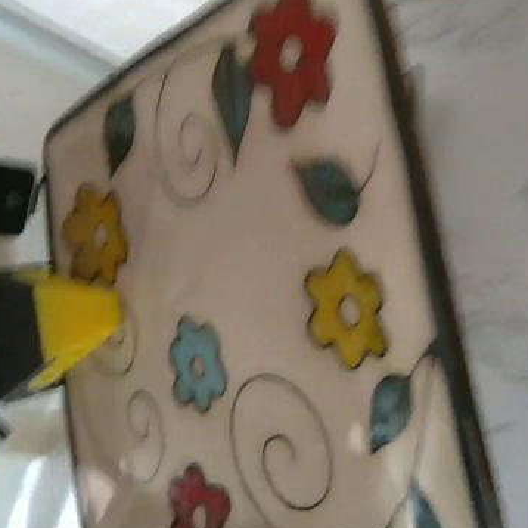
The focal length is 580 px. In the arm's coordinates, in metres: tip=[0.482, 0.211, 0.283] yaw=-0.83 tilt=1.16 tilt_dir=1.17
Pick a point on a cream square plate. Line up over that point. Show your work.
Cream square plate: at (280, 396)
Spot straight below the gripper: (476, 464)
Offset right in the picture ≈ -0.065 m
Offset up in the picture ≈ 0.027 m
Picture right, in the arm's axes = (cos(yaw), sin(yaw)) = (cos(-0.83), sin(-0.83)) = (0.675, -0.738)
Picture up, in the arm's axes = (-sin(yaw), cos(yaw)) = (0.738, 0.675)
Move = offset right × picture right + offset up × picture up = -0.065 × (0.675, -0.738) + 0.027 × (0.738, 0.675) = (-0.024, 0.066) m
Goal = tip + move = (0.482, 0.211) + (-0.024, 0.066) = (0.458, 0.277) m
Distance to move = √((-0.024)² + 0.066²) = 0.070 m
Lined up before moving (within 0.02 m)? 0.070 ≥ 0.02, so no
